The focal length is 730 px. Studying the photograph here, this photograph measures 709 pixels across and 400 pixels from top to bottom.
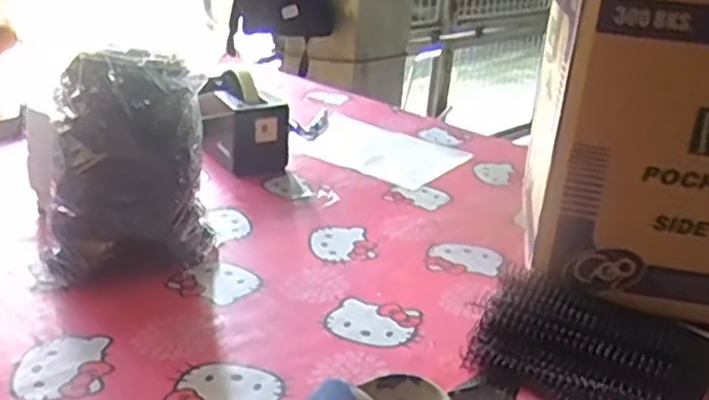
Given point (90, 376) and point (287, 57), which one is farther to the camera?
point (287, 57)

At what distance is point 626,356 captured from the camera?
58.2 cm

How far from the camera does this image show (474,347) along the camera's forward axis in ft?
2.006

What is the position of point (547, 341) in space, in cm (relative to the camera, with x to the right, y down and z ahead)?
(15.9, 11.7, 60.3)

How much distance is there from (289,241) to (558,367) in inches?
13.53

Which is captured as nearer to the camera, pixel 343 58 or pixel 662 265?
pixel 662 265

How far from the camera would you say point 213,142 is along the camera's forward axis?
38.51 inches

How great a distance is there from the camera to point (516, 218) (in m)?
0.889

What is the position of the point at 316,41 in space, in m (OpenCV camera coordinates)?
(-0.124, -0.520, 2.401)

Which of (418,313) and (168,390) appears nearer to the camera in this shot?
(168,390)

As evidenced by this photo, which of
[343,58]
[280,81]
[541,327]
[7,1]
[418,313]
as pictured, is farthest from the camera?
[343,58]

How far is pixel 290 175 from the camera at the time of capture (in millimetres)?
958

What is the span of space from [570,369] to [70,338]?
405 millimetres

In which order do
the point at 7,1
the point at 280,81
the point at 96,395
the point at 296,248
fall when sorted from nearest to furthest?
1. the point at 96,395
2. the point at 296,248
3. the point at 280,81
4. the point at 7,1

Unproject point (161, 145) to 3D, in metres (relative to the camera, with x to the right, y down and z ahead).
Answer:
(-0.173, -0.048, 0.654)

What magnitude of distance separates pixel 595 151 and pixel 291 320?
303mm

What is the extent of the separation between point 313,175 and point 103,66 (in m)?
0.402

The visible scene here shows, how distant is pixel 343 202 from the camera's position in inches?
35.60

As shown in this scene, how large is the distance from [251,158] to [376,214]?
0.667 ft

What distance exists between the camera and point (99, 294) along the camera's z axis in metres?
0.662

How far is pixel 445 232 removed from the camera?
84.0cm

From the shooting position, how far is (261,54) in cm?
245.2

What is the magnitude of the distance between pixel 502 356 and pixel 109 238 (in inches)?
13.94
